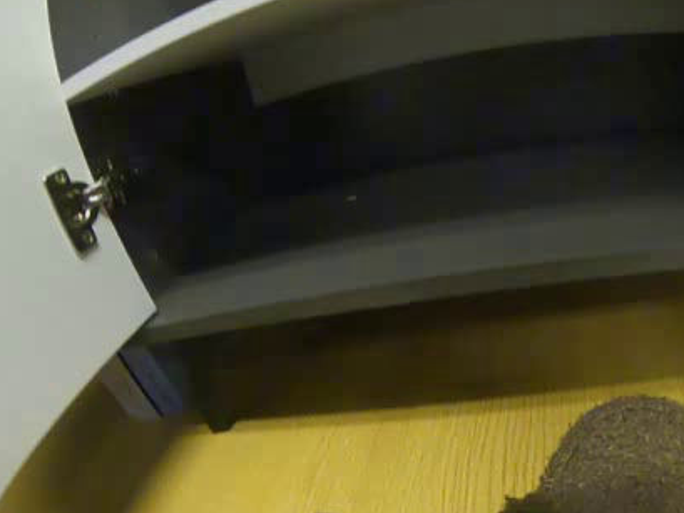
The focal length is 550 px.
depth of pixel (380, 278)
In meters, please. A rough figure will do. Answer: 0.30 meters.
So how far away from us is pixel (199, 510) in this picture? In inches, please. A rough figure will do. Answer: Its depth is about 13 inches.
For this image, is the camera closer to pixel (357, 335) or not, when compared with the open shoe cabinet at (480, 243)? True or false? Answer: False
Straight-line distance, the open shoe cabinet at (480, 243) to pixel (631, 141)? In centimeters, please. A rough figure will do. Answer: About 26 centimeters apart.
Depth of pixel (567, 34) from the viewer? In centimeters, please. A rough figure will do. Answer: Its depth is about 47 centimeters.
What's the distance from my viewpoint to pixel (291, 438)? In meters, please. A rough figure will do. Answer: It's roughly 0.38 meters from the lens.
